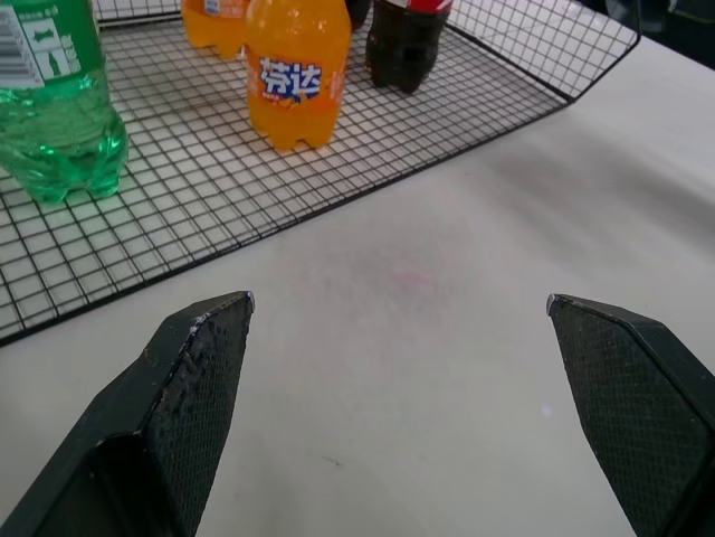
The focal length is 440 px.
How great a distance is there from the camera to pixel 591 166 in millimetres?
349

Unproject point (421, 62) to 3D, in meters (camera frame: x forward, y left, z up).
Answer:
(0.353, -0.051, 0.168)

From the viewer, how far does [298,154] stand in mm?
298

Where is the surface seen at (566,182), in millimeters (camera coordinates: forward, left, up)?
(327, -156, 65)

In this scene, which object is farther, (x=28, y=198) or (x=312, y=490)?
(x=28, y=198)

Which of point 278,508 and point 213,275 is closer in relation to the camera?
point 278,508

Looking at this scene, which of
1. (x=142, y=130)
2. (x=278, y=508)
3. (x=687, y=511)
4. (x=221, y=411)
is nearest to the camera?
(x=687, y=511)

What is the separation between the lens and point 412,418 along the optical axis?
0.631 ft

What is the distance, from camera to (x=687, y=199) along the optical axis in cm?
34.0

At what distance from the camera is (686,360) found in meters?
0.07

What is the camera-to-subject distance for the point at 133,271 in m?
0.22

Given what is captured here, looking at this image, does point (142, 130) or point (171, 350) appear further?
point (142, 130)

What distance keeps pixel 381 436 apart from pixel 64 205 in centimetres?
20.5

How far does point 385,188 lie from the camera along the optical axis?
0.29m

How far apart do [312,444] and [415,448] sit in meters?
0.04

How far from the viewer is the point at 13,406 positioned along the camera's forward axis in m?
0.17

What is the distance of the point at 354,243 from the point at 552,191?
161 mm

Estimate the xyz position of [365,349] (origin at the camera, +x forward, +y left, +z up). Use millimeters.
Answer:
(211, -4, -38)

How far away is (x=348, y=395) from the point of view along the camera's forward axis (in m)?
0.20

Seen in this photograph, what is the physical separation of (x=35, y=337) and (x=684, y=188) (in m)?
0.44

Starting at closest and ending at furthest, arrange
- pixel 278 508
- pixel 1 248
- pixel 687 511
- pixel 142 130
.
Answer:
pixel 687 511 < pixel 278 508 < pixel 1 248 < pixel 142 130

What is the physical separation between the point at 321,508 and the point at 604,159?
1.125 ft

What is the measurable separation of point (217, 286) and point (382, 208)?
11.3 centimetres
